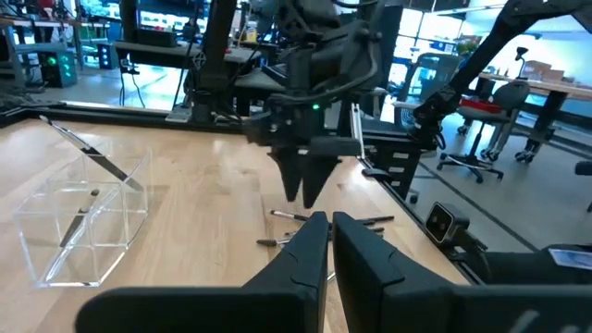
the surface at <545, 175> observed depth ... 346 centimeters
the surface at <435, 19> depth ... 410 centimeters
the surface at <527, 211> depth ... 249 centimeters
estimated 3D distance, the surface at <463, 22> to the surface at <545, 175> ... 221 centimeters
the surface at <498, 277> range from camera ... 36 centimeters
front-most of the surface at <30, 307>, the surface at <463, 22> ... The surface at <30, 307>
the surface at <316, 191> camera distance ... 40 centimeters
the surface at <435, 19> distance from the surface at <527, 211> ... 290 centimeters
